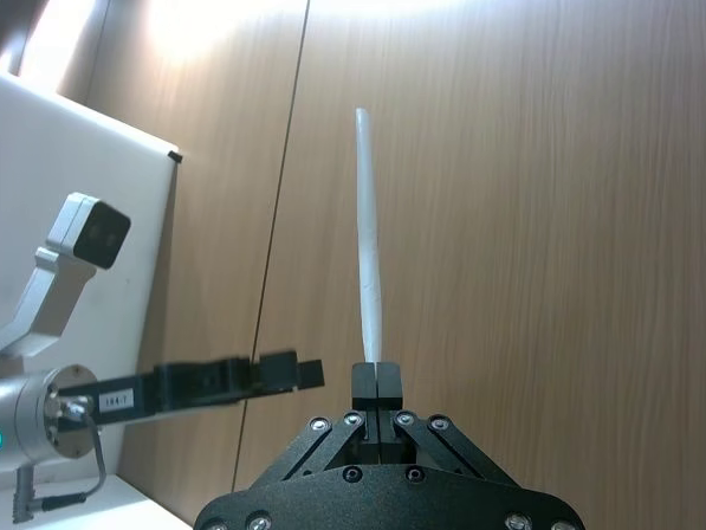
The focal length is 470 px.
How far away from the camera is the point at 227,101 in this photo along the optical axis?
89.8 cm

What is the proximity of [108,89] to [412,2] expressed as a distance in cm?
103.0

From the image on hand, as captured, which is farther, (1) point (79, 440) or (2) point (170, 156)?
(2) point (170, 156)

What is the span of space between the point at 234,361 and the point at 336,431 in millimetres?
103

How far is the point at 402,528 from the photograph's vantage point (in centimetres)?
9.8

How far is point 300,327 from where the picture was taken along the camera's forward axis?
0.677m

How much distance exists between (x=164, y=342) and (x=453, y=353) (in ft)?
2.015

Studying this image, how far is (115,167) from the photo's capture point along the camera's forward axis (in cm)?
87.6

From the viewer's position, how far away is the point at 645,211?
0.429m

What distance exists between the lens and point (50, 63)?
54.58 inches

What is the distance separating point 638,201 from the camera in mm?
434

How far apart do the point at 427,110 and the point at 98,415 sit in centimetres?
50.5

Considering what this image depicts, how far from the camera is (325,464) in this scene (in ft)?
0.432

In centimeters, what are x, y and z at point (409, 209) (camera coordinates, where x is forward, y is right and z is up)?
(59.4, 7.2, 7.0)

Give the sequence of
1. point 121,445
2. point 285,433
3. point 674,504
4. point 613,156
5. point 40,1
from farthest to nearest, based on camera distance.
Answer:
point 40,1
point 121,445
point 285,433
point 613,156
point 674,504

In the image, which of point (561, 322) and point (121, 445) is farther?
point (121, 445)

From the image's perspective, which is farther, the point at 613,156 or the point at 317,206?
the point at 317,206

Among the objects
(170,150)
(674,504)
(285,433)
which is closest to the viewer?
(674,504)

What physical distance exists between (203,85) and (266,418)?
0.692 m

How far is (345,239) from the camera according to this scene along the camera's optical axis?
0.651 metres

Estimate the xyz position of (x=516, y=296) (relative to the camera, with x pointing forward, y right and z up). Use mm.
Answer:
(491, 171, -33)

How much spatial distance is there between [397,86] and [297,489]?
612 millimetres

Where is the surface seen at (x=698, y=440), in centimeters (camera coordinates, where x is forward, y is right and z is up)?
(37.8, 28.0, -14.3)
